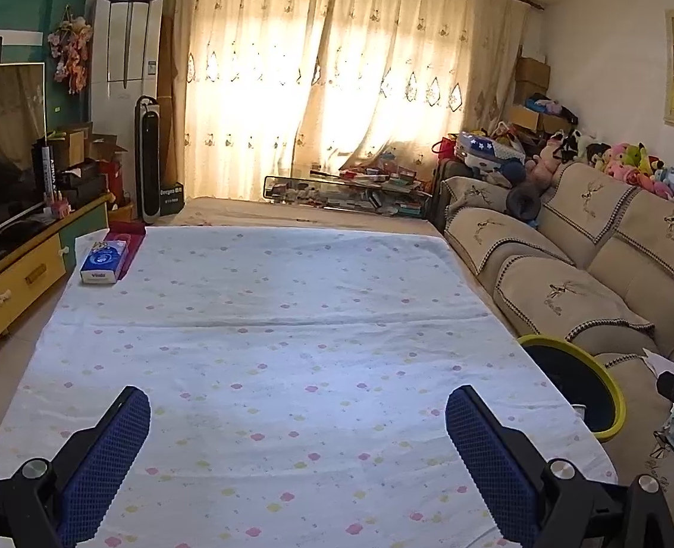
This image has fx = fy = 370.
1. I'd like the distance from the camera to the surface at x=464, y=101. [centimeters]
About 272.0 cm.
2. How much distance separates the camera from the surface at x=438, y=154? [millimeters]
About 2839 mm.
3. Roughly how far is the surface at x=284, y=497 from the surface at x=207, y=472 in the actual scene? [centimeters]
About 6.0 cm.
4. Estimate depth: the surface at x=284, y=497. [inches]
About 8.8 in.
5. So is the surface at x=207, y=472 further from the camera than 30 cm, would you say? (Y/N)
N.
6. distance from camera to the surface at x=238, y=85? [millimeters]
About 2576 mm.
